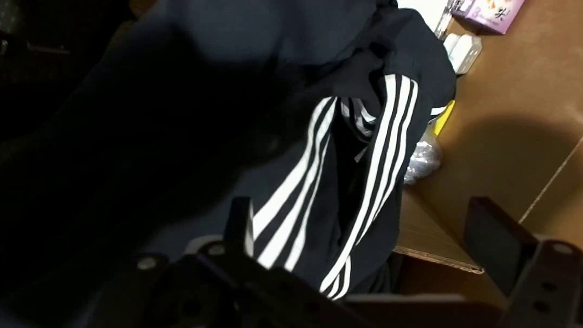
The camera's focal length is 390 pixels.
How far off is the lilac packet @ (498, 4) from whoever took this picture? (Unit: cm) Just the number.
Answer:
50.3
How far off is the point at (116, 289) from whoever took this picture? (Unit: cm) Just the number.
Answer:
9.6
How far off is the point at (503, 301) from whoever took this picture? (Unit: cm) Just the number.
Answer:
41.9
